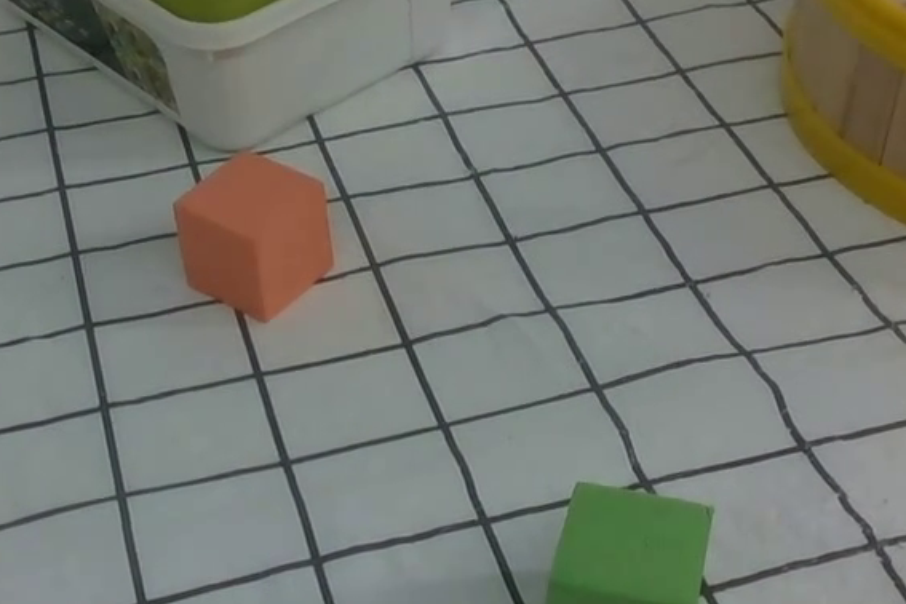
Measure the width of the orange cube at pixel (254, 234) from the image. 5.5 cm
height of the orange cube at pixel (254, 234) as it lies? 3.5 cm
